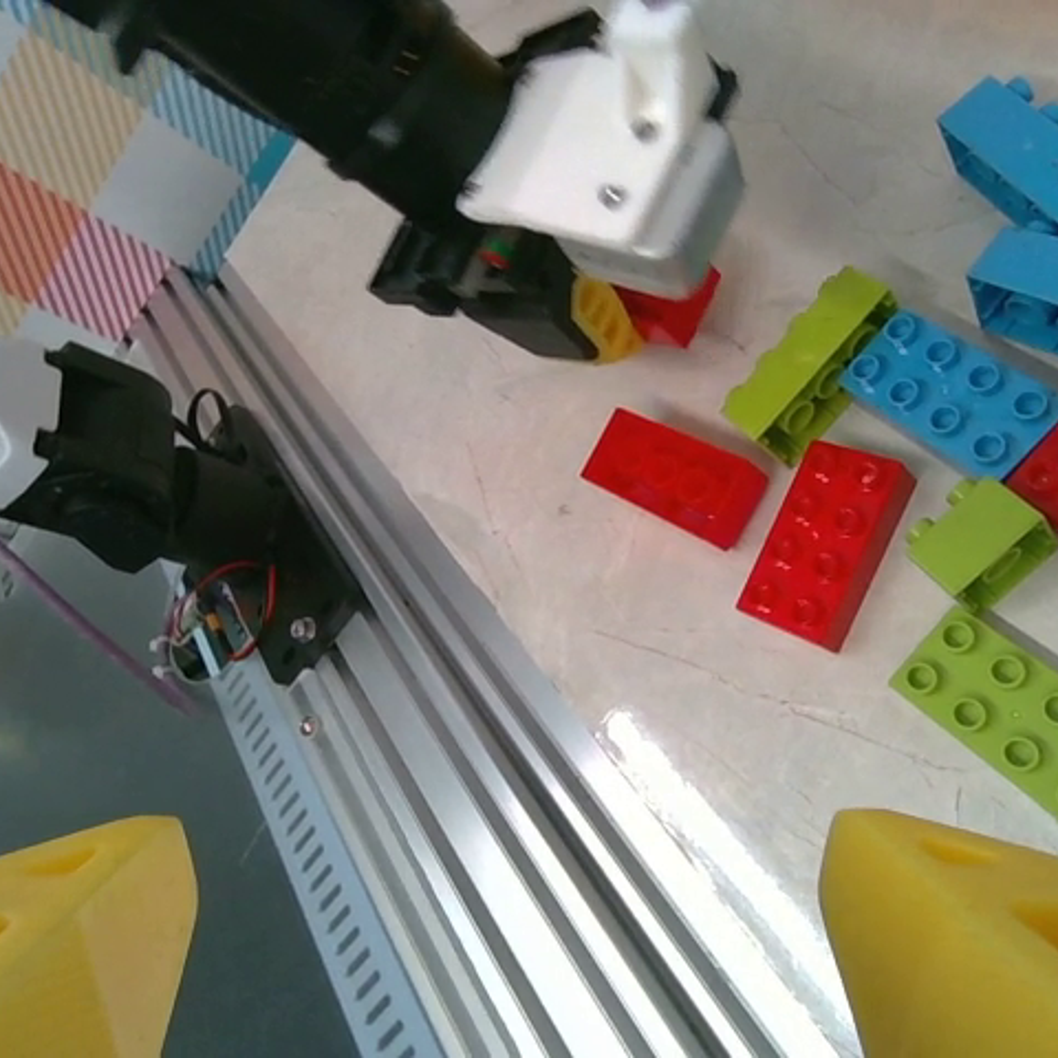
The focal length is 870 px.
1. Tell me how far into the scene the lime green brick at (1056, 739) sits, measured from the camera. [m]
0.233
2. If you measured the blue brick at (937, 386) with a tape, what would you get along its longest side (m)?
0.062
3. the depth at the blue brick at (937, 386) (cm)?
27.0
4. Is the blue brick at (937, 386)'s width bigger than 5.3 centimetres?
No
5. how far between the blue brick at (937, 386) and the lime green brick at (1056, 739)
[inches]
4.3
